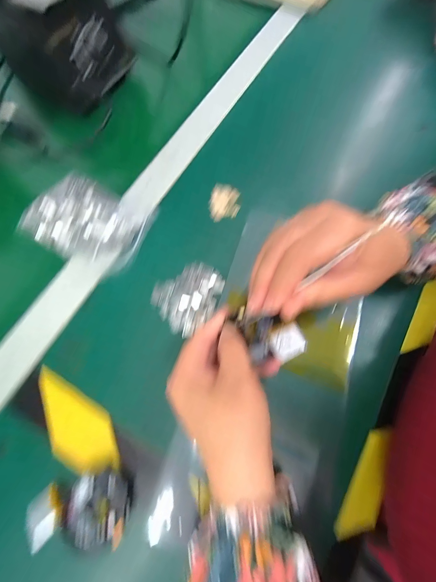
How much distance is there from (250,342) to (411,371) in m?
0.169

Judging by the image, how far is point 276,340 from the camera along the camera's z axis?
7.31 inches

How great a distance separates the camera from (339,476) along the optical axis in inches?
9.61

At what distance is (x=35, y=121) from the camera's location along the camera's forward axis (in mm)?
407

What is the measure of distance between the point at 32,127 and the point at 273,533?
57.4 cm

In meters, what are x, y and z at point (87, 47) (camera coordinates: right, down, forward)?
(-0.161, -0.299, 0.316)

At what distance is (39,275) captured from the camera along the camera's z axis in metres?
0.471

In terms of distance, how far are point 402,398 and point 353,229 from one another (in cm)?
18.5

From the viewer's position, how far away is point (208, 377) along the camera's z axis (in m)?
0.175

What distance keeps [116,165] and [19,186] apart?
168 mm

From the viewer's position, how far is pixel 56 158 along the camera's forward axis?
0.445 m

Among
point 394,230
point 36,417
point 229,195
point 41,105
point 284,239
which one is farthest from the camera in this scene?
point 41,105

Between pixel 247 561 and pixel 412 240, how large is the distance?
0.760 ft

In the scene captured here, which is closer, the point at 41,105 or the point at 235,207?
the point at 235,207

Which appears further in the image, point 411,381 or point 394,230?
point 411,381

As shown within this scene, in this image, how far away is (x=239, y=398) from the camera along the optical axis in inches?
6.52

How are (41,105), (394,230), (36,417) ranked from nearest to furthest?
1. (394,230)
2. (36,417)
3. (41,105)

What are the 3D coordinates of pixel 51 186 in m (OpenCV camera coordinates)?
(-0.299, -0.187, 0.462)

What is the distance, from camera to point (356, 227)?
0.159m

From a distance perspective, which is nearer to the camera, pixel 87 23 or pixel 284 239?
pixel 284 239

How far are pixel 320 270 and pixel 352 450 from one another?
0.211 m

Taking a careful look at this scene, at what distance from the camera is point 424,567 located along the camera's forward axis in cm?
17.0

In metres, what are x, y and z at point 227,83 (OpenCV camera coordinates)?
(0.014, -0.301, 0.373)
